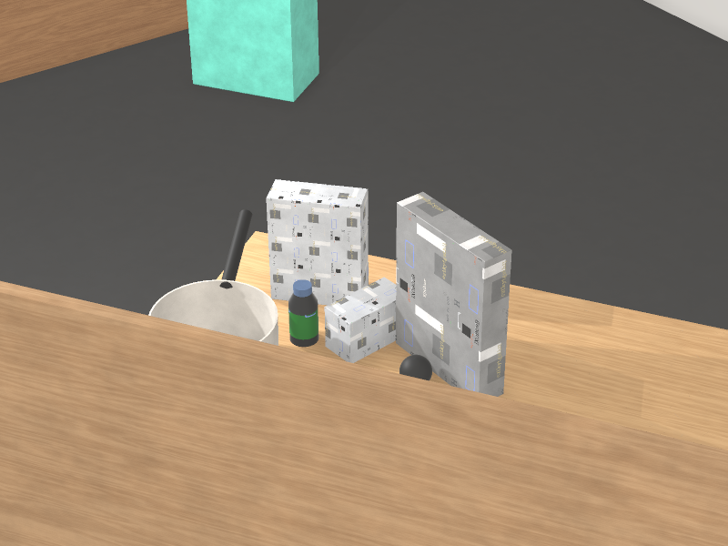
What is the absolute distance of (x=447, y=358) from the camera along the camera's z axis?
2.371 metres

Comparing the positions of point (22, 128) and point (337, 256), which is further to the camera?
point (22, 128)

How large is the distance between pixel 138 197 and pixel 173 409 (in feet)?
9.489

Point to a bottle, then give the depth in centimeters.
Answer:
(303, 315), 244.0 centimeters

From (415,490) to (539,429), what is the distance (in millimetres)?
187

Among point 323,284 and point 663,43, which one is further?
point 663,43

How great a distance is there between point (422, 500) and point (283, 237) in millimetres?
890

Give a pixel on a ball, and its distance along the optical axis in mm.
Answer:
(416, 367), 2356 mm

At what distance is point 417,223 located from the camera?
230.4 cm

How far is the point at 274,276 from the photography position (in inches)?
100.73

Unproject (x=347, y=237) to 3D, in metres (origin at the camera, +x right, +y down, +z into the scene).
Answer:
(-0.027, -0.057, 2.485)

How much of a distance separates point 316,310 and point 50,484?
2.129ft

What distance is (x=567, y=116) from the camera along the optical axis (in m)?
4.995

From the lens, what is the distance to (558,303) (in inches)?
101.24

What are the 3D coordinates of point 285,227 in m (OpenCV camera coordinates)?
(-0.129, -0.074, 2.499)

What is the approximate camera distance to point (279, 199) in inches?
97.23

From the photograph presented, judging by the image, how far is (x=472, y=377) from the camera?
233.0cm

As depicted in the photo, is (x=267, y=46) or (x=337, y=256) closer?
(x=337, y=256)

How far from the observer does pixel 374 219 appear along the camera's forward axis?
14.726ft
